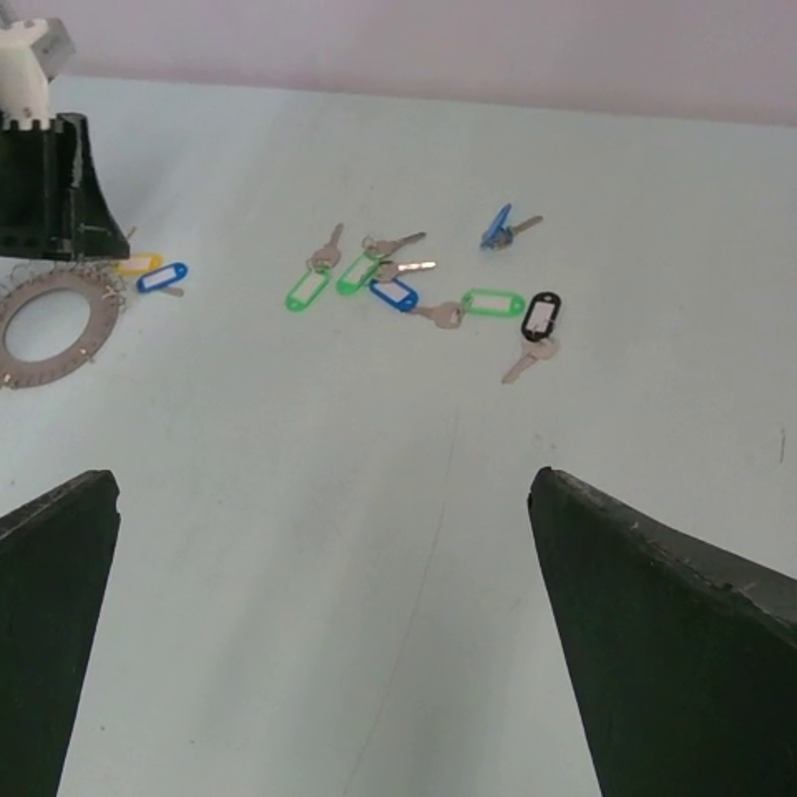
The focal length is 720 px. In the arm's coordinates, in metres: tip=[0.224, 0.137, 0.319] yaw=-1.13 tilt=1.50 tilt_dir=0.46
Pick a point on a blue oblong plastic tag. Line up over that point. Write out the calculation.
Blue oblong plastic tag: pixel (396, 294)
Going straight down, the gripper lands at: (457, 745)
Error right in the picture ≈ -0.016 m
Error up in the picture ≈ 0.335 m
Picture right, in the arm's axes = (cos(yaw), sin(yaw)) = (cos(-1.13), sin(-1.13)) = (0.427, -0.904)
Picture up, in the arm's axes = (-sin(yaw), cos(yaw)) = (0.904, 0.427)
Move = error right × picture right + error up × picture up = -0.016 × (0.427, -0.904) + 0.335 × (0.904, 0.427) = (0.296, 0.158) m
Goal = tip + move = (0.224, 0.137) + (0.296, 0.158) = (0.520, 0.295) m
Length of the move = √(0.296² + 0.158²) = 0.336 m
Lined up to begin with (within 0.02 m)? 0.336 ≥ 0.02, so no
